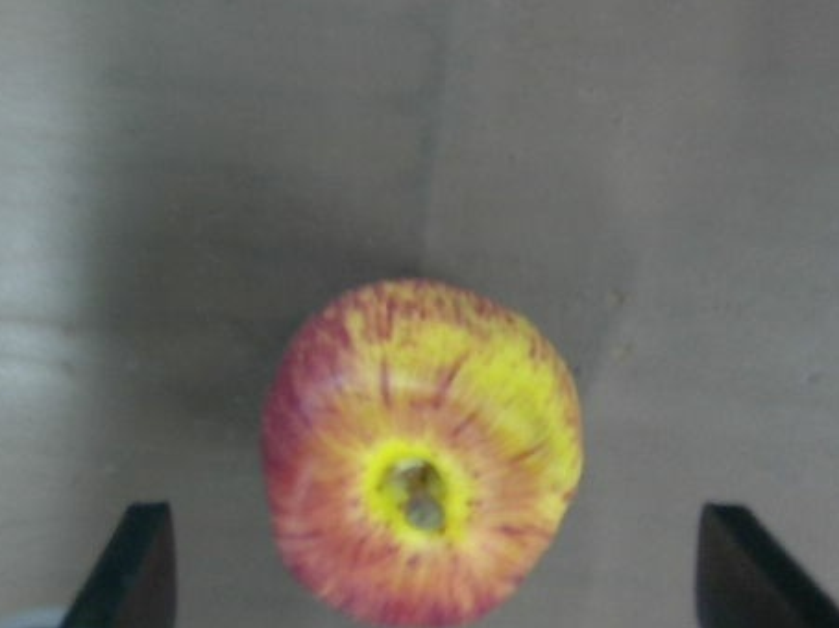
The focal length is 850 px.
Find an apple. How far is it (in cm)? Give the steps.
Pixel: (425, 446)
Opposite edges: (338, 606), (490, 301)
Size in the image = √((490 − 338)² + (606 − 301)²) = 341 px
Actual size ≈ 7.4 cm
Distance = focal length × actual size ÷ size in the image = 850 × 7.4 ÷ 341 = 18.4 cm
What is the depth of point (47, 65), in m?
0.22
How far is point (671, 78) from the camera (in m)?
0.22
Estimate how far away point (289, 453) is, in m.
0.18
